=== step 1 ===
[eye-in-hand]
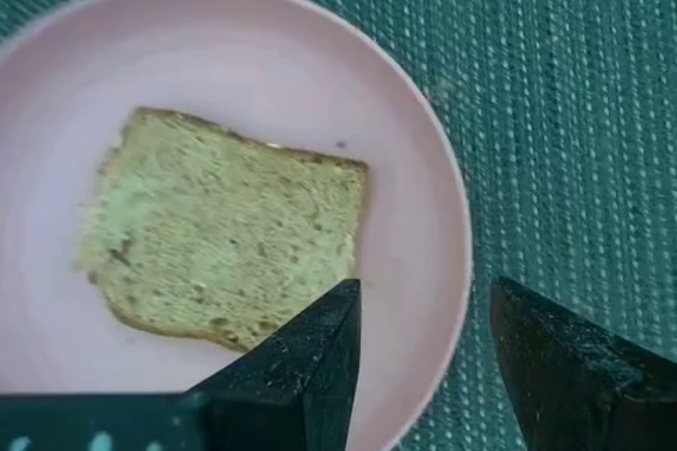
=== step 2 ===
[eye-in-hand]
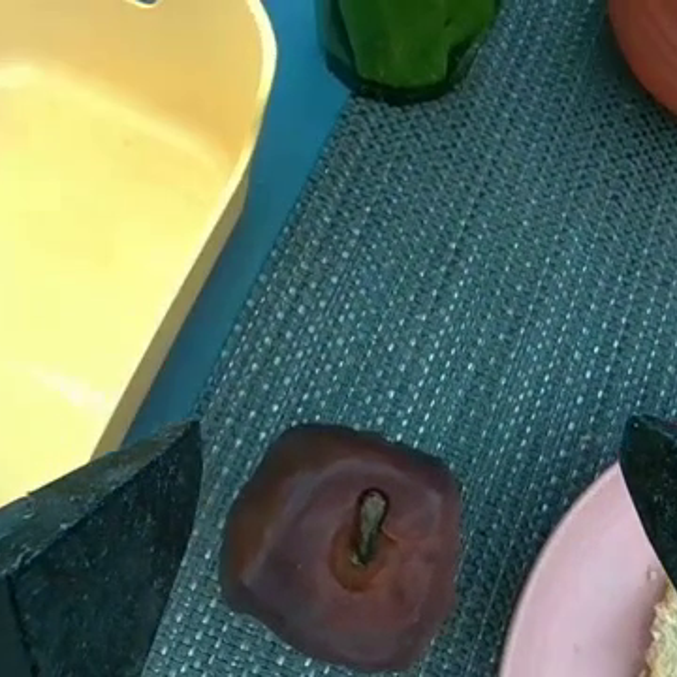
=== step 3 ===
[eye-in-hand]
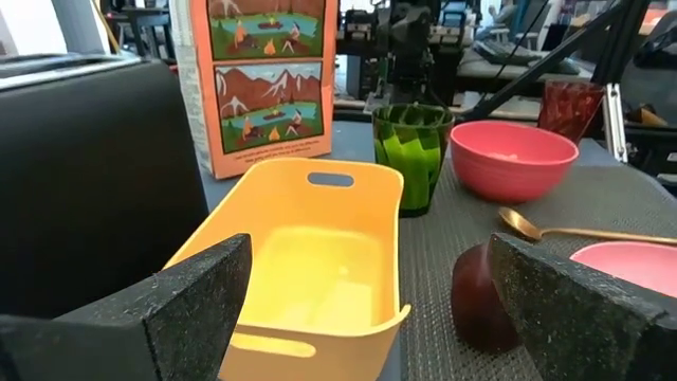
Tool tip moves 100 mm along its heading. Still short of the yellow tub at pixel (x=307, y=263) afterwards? Yes
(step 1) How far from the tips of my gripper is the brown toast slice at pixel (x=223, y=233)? It's 110 mm.
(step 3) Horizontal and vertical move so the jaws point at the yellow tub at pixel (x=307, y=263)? 44 mm left and 122 mm down should do it.
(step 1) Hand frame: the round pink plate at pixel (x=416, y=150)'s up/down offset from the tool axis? Approximately 21 mm up.
